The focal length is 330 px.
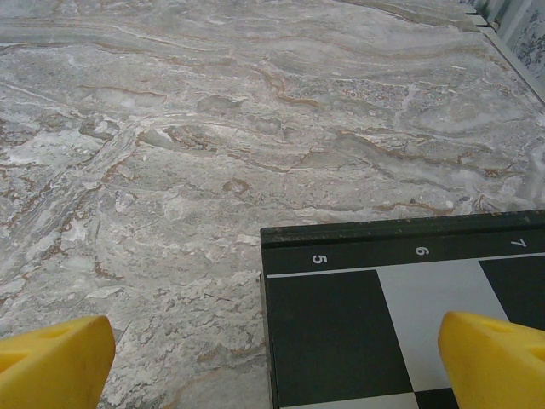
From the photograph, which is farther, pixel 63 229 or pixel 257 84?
pixel 257 84

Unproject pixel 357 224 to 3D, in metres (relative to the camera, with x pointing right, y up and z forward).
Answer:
(0.033, -0.008, 0.132)

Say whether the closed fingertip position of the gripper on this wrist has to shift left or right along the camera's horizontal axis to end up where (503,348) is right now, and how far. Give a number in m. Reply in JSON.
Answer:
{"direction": "right", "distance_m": 0.048}

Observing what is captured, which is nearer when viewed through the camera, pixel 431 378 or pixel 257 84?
pixel 431 378

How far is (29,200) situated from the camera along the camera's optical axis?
182mm

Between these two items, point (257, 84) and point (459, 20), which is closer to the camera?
point (257, 84)

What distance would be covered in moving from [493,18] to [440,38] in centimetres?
15.0

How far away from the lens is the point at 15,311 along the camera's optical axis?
0.146 meters

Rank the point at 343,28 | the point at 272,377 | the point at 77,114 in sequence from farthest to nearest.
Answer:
the point at 343,28 > the point at 77,114 > the point at 272,377

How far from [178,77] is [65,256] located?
159mm

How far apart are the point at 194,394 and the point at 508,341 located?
0.110m

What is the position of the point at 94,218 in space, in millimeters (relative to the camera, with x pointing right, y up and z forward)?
(-96, -7, 177)

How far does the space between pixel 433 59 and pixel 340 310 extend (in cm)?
26.8

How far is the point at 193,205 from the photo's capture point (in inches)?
7.28

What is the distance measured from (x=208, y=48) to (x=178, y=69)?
0.129ft

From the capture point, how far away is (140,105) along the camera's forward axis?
23.5 centimetres

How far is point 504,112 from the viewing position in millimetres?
247

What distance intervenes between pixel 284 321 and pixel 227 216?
0.084 m

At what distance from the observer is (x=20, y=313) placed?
146mm

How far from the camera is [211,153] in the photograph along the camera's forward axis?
0.209m

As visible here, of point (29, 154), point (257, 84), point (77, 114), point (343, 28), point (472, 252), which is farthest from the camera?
point (343, 28)

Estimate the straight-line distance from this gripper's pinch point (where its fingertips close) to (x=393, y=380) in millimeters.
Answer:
39

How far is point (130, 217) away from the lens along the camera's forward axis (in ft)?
0.584

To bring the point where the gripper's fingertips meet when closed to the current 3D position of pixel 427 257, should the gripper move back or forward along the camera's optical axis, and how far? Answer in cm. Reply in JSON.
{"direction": "forward", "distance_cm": 3.1}

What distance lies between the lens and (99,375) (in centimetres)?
8.8

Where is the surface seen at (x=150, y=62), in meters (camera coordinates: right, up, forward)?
(-0.100, 0.115, 0.268)

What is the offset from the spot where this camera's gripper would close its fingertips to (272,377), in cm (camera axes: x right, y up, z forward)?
(-0.1, -1.6, 0.5)
